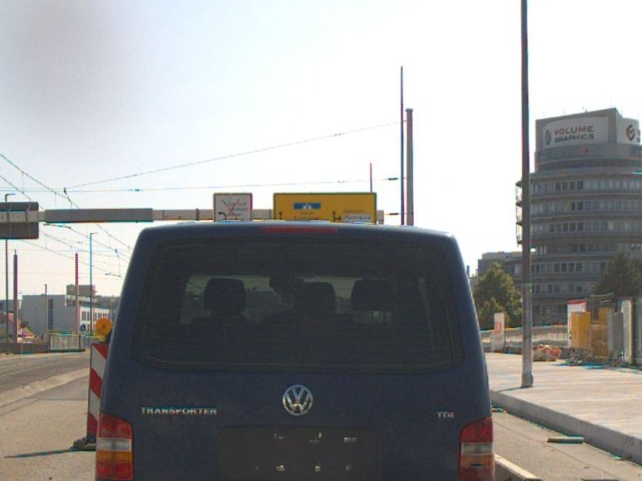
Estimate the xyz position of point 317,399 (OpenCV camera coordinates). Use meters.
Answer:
(-0.01, 0.64, 5.75)

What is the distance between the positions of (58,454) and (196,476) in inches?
398

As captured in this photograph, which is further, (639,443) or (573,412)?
(573,412)

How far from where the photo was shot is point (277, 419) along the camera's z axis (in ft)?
18.9

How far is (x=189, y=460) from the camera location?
19.0ft

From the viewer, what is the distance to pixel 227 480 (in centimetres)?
572

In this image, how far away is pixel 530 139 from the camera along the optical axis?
28487 mm

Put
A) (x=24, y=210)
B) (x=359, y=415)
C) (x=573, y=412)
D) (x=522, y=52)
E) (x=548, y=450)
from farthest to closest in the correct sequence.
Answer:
(x=24, y=210) > (x=522, y=52) > (x=573, y=412) > (x=548, y=450) > (x=359, y=415)

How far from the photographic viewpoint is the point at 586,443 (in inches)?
725

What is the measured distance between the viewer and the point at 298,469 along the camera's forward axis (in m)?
5.74

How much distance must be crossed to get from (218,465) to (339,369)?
25.4 inches

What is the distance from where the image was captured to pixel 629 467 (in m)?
15.5

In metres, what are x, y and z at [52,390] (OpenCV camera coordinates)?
(-5.53, 2.94, 27.97)

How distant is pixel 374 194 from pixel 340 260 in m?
71.4

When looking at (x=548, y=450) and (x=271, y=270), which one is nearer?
(x=271, y=270)

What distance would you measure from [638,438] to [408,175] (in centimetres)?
3975

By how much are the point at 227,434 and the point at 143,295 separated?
27.3 inches

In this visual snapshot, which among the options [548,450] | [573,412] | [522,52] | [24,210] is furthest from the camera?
[24,210]

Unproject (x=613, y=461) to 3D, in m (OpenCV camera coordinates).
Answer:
(3.47, 2.49, 16.11)

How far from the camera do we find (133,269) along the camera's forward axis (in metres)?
5.85

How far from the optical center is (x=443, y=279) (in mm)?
5927

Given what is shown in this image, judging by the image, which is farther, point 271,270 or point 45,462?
point 45,462

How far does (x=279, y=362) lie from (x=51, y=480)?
299 inches
